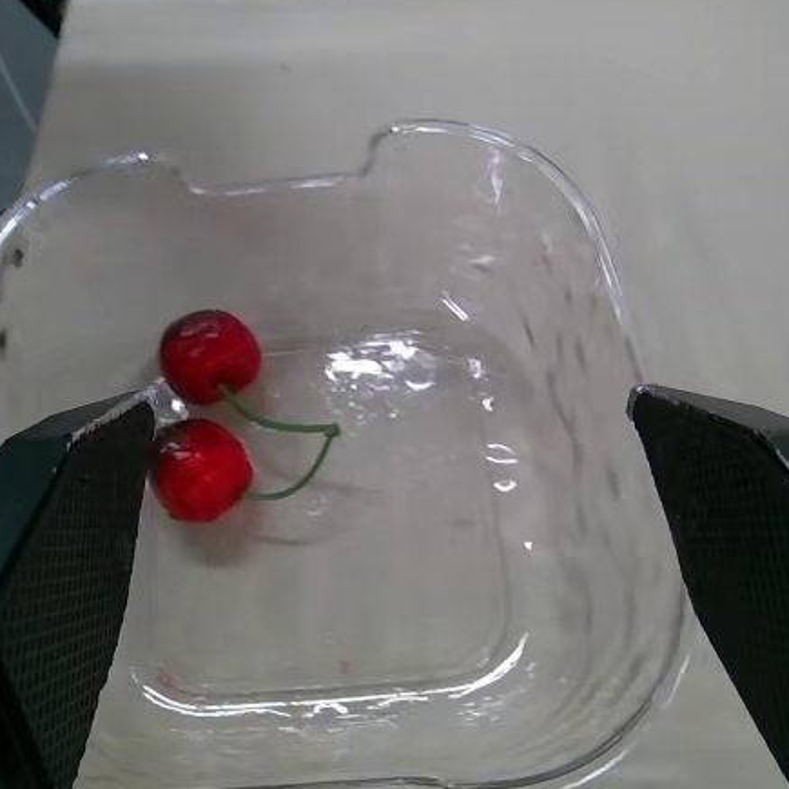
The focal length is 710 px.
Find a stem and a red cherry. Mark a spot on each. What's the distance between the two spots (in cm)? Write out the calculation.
Stem: at (329, 436), depth ≈ 22.2 cm
Red cherry: at (209, 349), depth ≈ 21.0 cm
Difference in the image plane ≈ 4.4 cm
Depth difference = 22.2 - 21.0 = 1.2 cm
Distance = √(difference in the image plane² + depth difference²) = √(4.4² + 1.2²) = 4.6 cm
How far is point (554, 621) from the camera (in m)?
0.193
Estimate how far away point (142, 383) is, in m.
0.234
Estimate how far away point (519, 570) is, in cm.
20.0
